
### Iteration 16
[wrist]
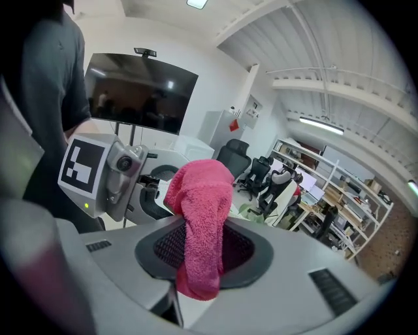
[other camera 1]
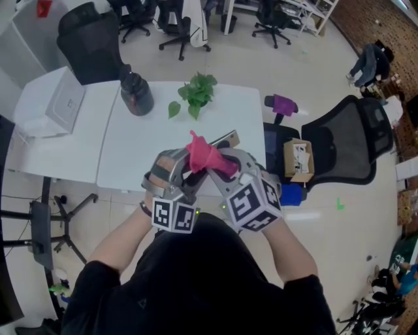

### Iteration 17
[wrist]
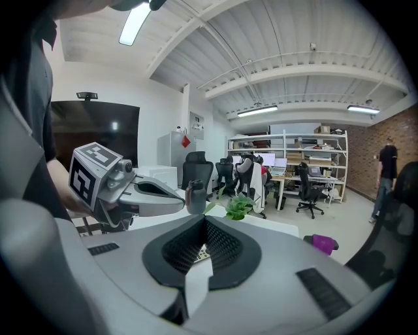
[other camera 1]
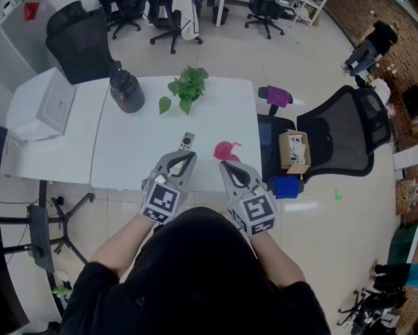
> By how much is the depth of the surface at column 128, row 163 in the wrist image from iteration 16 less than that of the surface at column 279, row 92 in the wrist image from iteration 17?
1785 mm.
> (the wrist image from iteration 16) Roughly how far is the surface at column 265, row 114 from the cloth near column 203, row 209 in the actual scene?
2709 mm.
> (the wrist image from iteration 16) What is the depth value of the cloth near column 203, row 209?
80 mm.
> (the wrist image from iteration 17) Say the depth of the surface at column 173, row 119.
1958 mm.
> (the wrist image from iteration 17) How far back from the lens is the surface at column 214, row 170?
3039 mm.
